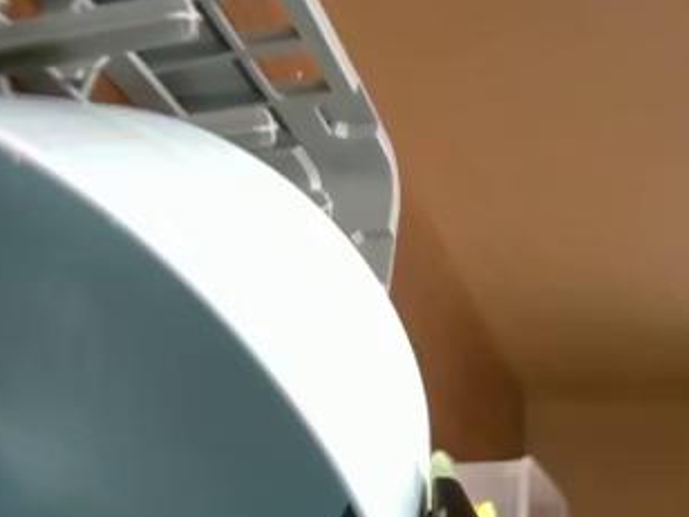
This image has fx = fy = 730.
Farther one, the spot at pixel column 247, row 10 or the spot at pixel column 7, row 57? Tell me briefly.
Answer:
the spot at pixel column 247, row 10
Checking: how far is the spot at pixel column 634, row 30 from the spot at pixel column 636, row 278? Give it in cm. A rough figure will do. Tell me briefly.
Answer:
38cm or so.
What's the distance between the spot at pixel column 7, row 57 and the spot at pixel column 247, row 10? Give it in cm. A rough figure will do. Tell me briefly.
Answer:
Somewhere around 10cm.
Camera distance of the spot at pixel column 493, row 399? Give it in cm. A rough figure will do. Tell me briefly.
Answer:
Around 101cm.
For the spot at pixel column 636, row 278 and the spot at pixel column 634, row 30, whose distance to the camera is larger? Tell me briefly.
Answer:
It would be the spot at pixel column 636, row 278.
